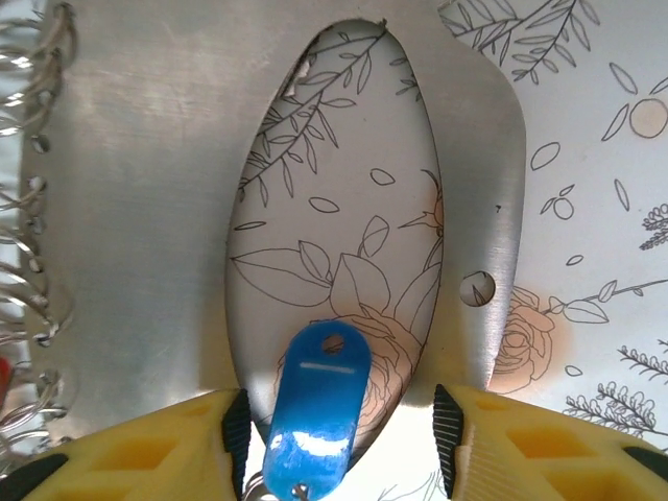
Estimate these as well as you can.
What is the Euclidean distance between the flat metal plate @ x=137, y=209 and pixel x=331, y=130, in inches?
2.0 in
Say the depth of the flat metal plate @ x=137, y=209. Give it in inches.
4.0 in
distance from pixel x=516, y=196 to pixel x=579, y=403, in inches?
2.3 in
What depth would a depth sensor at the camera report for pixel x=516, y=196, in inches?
3.9 in
